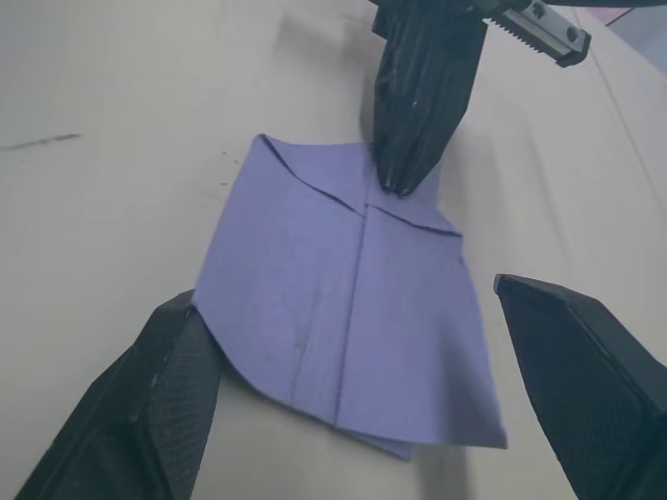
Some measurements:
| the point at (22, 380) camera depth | 8.0 cm |
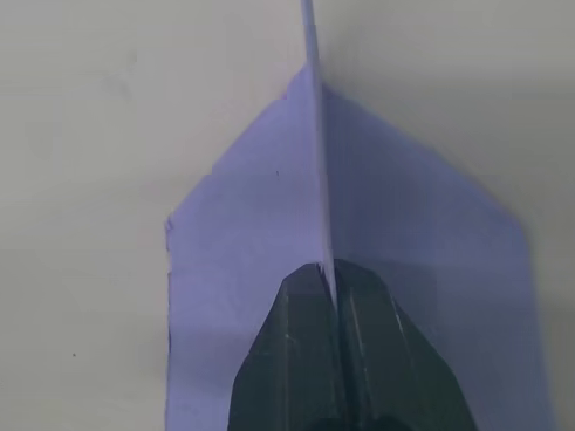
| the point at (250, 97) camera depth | 12.7 cm |
